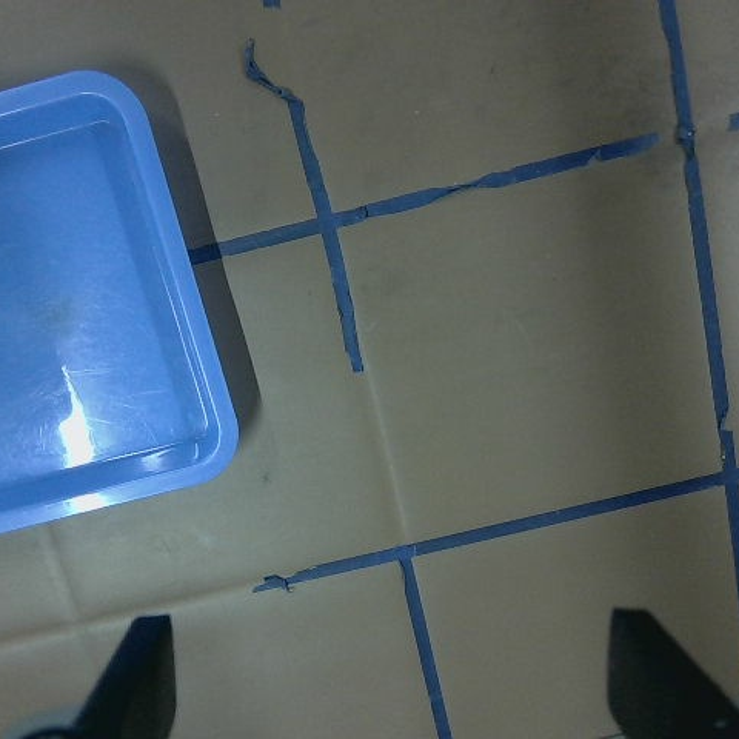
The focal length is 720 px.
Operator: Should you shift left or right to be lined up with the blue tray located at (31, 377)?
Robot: The answer is left.
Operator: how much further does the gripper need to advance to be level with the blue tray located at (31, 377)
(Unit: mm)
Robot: Still 330 millimeters.
